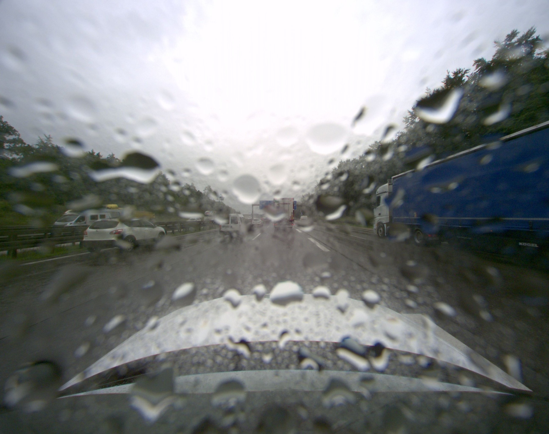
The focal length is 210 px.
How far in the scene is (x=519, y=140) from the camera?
595 centimetres

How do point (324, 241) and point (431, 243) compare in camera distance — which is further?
point (324, 241)

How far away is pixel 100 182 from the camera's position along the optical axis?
180ft

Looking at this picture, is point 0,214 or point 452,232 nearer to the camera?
point 452,232

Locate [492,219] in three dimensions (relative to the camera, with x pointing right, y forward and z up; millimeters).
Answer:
(6990, 6717, -106)

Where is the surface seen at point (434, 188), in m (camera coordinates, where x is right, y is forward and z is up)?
(7.02, 9.24, 1.22)

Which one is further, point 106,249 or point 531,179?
point 106,249

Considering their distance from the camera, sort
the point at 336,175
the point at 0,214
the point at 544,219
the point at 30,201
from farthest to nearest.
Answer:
the point at 336,175 > the point at 30,201 > the point at 0,214 > the point at 544,219

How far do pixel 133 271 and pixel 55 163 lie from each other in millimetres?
59927

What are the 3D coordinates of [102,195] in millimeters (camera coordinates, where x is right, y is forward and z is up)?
(-49248, 57517, 5471)

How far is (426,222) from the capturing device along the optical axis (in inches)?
378

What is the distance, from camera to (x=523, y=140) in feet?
19.2

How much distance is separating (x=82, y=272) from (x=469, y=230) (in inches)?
622

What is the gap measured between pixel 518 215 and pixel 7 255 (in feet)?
59.8

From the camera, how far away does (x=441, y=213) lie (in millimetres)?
8879

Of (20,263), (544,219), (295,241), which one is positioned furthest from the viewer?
(295,241)

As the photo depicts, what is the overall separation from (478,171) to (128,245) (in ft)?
47.4

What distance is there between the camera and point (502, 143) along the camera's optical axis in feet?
21.1

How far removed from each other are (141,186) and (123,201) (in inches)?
639

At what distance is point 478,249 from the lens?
6.68 metres

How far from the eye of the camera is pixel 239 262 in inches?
608

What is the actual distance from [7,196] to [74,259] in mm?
47548

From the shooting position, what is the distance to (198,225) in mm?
25161
